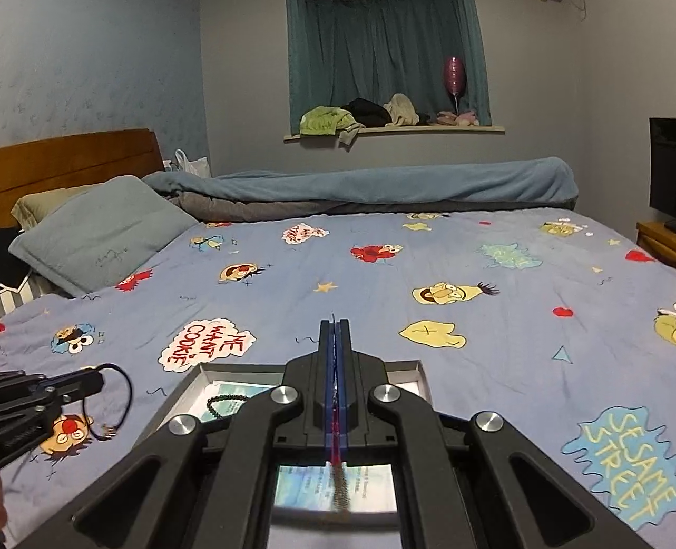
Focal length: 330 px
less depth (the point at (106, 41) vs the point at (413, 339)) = point at (413, 339)
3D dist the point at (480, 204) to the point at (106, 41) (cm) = 209
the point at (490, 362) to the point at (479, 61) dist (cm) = 228
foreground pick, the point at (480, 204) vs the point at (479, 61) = point at (480, 204)
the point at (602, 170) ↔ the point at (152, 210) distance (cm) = 276
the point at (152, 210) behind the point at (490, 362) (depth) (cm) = 74
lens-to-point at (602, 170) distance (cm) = 168
